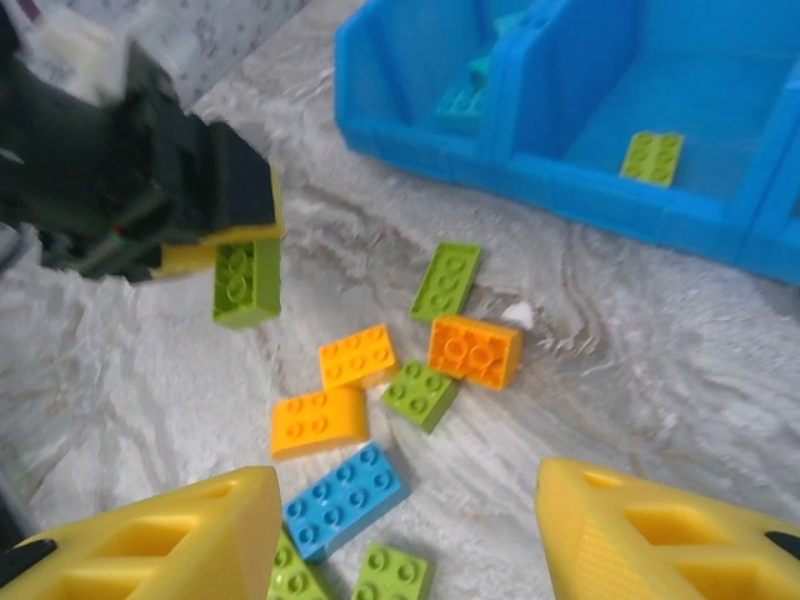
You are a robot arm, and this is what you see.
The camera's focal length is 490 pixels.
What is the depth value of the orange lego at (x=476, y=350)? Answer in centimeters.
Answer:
28.2
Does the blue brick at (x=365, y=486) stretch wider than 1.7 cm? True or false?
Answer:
true
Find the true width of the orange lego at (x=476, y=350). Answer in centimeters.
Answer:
3.5
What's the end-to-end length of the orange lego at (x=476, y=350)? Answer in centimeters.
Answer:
5.2
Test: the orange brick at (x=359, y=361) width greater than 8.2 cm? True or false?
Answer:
false
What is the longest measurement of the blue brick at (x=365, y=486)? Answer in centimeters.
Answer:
6.4
